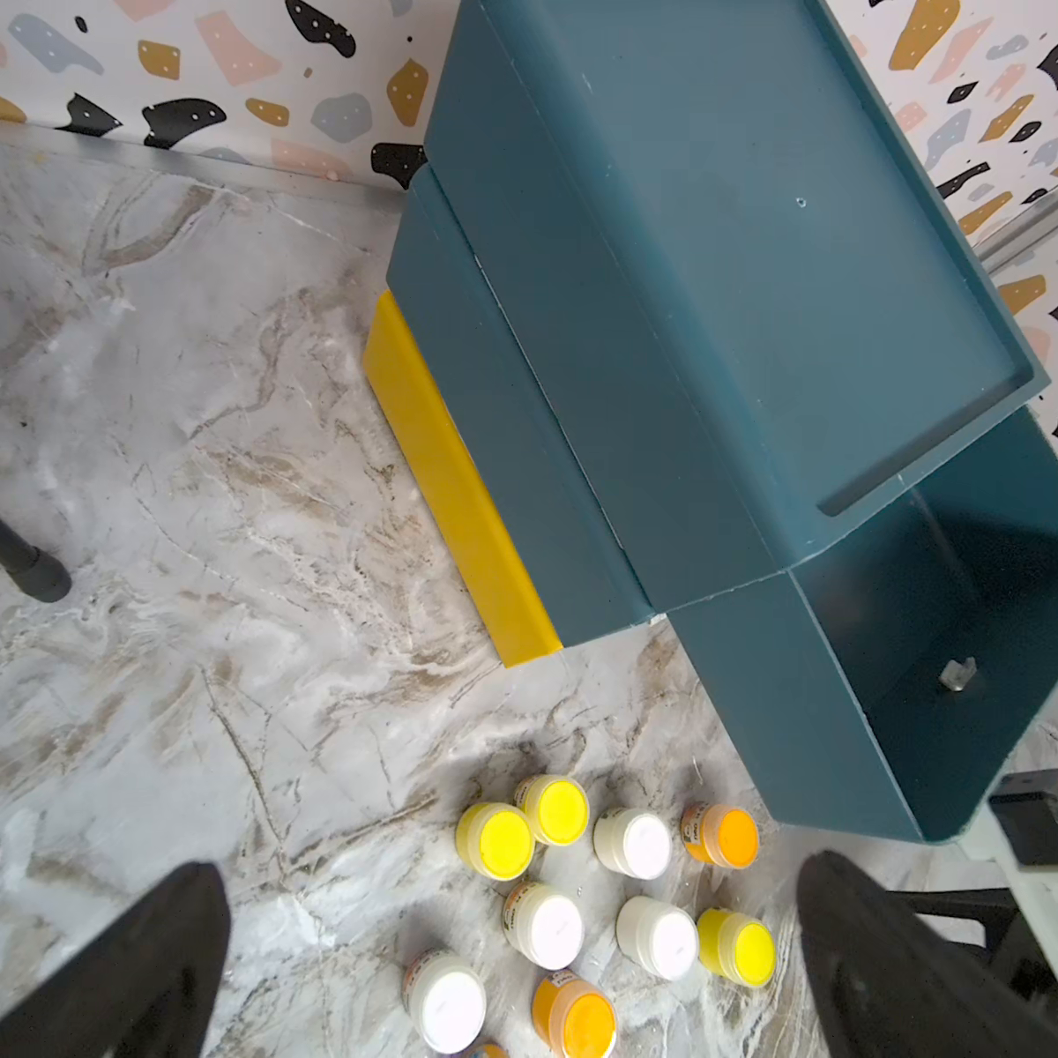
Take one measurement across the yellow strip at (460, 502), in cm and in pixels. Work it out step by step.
Real span ~ 19.6 cm
Endpoints: (374, 321), (534, 658)
Apparent span = sqrt((534 - 374)**2 + (658 - 321)**2) = 373 px
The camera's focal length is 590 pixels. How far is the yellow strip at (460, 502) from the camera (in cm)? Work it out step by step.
Distance = focal length * real span / apparent span = 590 * 19.6 / 373 = 31.0 cm
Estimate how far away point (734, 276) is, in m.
0.19
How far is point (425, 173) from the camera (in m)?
0.24
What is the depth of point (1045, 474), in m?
0.25
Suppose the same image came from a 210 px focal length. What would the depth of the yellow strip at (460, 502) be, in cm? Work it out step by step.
Distance = focal length * real span / apparent span = 210 * 19.6 / 373 = 11.0 cm
